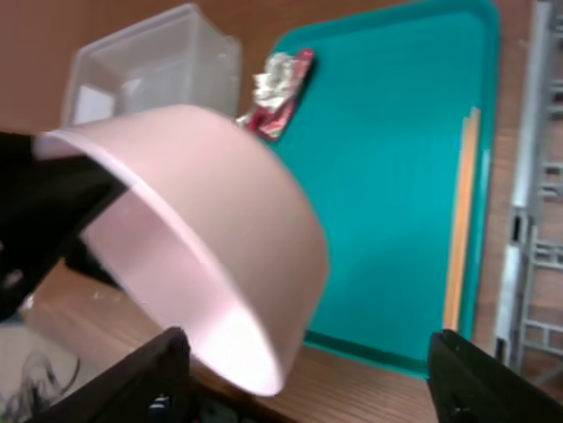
how much further back is the surface at (x=77, y=289) compared to the surface at (x=233, y=61)
Options: 24.4 in | 3.9 in | 7.2 in | 13.2 in
=> 7.2 in
I want to know how far the surface at (x=394, y=261) is from the camera.
Options: 16.2 in | 32.4 in
=> 16.2 in
What's farther from the viewpoint: the surface at (x=120, y=299) or the surface at (x=341, y=391)?
Options: the surface at (x=341, y=391) | the surface at (x=120, y=299)
=> the surface at (x=120, y=299)
